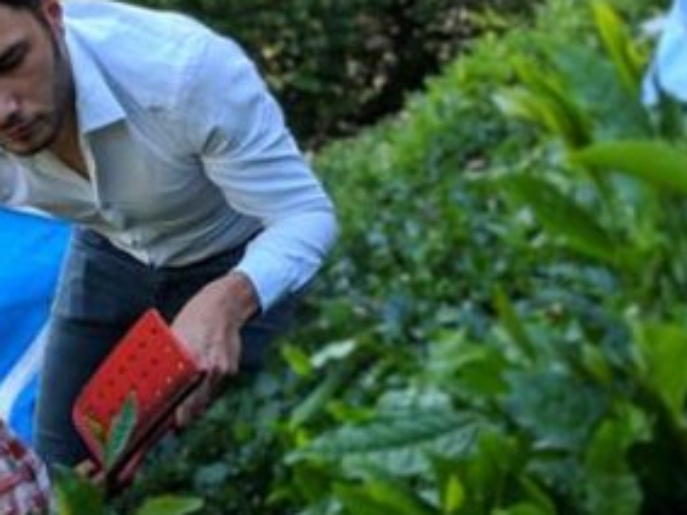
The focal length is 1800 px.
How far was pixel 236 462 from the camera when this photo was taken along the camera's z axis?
9.59ft

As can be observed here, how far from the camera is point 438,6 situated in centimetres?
1747

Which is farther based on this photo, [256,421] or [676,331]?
[256,421]

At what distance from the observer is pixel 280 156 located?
132 inches

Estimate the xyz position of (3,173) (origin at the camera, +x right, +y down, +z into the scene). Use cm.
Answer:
(-66, -16, 349)

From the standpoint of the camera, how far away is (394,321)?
9.01 feet

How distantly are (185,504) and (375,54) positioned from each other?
15956 millimetres

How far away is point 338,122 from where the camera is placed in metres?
17.6

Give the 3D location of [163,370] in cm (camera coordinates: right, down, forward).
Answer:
(-28, 18, 284)

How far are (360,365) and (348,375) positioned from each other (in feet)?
0.36

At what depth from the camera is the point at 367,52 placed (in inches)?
699

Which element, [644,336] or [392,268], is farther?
[392,268]

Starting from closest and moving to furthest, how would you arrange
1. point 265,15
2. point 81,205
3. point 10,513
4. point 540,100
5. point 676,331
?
1. point 676,331
2. point 540,100
3. point 10,513
4. point 81,205
5. point 265,15

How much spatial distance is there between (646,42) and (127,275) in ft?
5.11

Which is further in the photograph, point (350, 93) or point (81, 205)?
point (350, 93)

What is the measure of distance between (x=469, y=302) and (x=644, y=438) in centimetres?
139

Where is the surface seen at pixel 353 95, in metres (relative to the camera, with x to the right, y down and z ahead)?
(0.09, -1.58, 17.78)

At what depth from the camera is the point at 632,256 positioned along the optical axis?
5.10 ft

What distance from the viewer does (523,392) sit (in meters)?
1.48

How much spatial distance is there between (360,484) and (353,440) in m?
0.16

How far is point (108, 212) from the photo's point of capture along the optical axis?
3.59 m

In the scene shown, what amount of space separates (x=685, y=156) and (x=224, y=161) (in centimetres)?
197

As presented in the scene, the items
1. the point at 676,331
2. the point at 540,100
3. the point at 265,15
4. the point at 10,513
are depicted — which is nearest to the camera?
the point at 676,331
